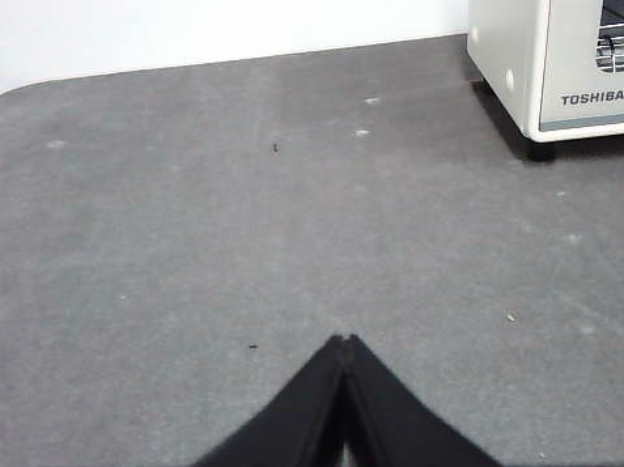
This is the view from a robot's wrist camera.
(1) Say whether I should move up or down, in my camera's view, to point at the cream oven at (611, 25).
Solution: up
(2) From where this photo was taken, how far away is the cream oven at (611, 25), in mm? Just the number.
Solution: 366
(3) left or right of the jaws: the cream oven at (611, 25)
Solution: right
